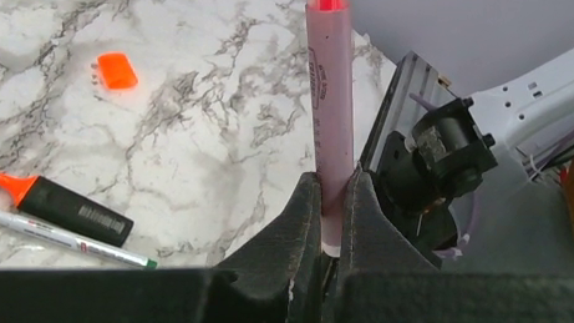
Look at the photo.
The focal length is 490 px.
For my lab report, what is the width of the orange cap at (x=117, y=75) (inches)? Just the number.
1.1
Okay, the orange marker at (x=37, y=196) versus the orange cap at (x=117, y=75): which one's closer to the camera?
orange marker
Measure how far the pink pen at (x=328, y=16) and the orange marker at (x=37, y=196) are from each other. In inches, please. Just the number.
12.5
